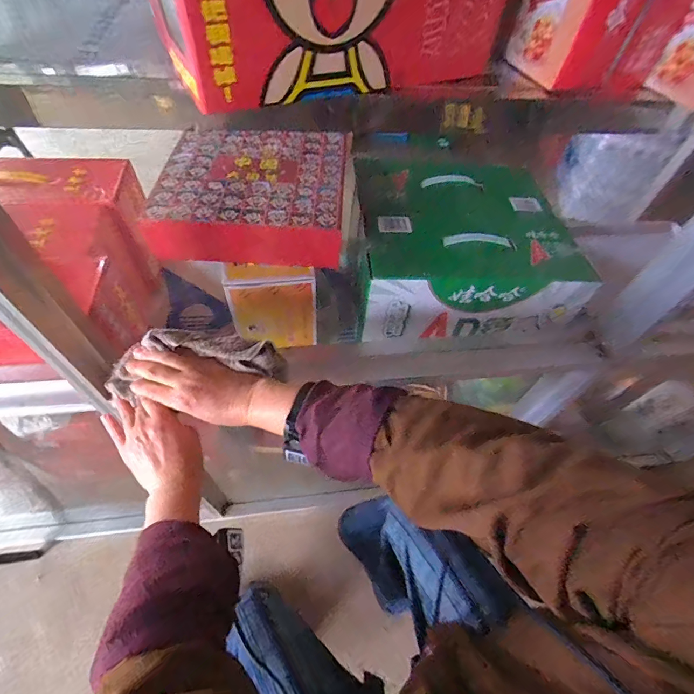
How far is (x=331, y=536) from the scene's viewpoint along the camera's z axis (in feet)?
3.360

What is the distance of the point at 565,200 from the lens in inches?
86.65

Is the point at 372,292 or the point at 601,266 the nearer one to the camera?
the point at 372,292

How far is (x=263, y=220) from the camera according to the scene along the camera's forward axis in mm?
496

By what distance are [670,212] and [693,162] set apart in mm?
279

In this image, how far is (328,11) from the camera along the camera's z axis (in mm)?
259

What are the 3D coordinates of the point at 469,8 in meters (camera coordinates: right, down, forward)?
(0.097, -0.269, 0.302)

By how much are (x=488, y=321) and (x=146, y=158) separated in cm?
64.0

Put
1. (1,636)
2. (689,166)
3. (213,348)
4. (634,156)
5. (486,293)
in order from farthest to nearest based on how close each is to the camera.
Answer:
1. (634,156)
2. (1,636)
3. (689,166)
4. (486,293)
5. (213,348)

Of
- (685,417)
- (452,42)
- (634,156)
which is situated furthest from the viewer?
(634,156)

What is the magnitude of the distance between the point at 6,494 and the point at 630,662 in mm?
1248

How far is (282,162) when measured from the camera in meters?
0.581

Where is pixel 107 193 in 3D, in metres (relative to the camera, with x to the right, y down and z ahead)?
(-0.382, -0.245, 0.606)

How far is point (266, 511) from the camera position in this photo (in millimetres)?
1065

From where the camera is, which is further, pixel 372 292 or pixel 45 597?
pixel 45 597

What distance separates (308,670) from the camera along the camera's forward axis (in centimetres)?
49.6

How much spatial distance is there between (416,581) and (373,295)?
1.445 feet

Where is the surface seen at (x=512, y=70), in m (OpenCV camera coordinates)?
(0.164, -0.273, 0.376)

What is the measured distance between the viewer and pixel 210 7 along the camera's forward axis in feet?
0.756

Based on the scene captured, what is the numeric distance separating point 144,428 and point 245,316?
224 millimetres

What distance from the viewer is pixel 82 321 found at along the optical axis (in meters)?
0.428

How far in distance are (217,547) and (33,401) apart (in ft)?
0.987

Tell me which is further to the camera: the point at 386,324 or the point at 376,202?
the point at 376,202
